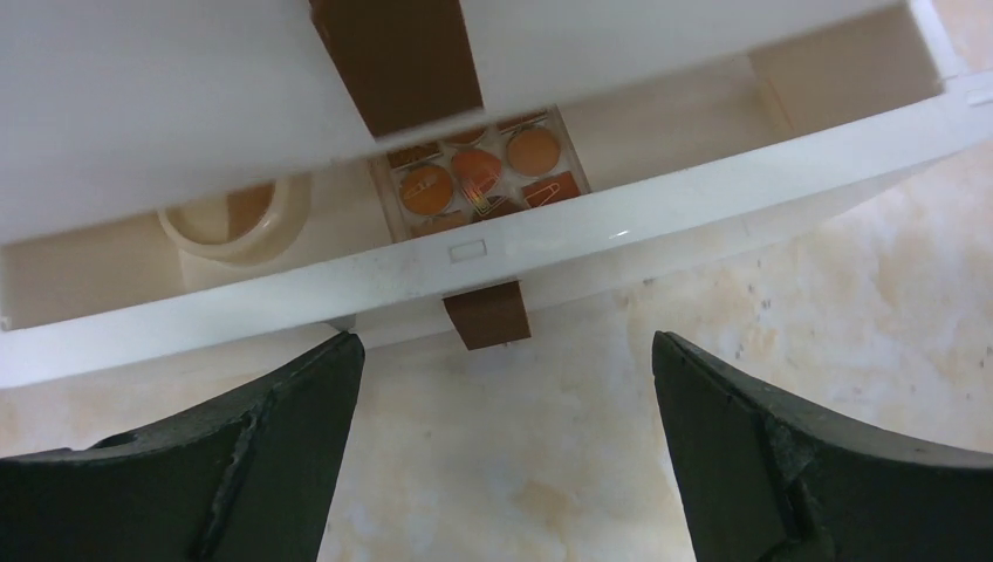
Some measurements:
A person stands in front of the camera, facing it. Which of their hands, left or right, is farther from the small round compact seen at (233, 217)? -> left
If a plan requires the small round compact seen at (233, 217) to be left of the gripper in the camera view, is that requirement met? -> yes
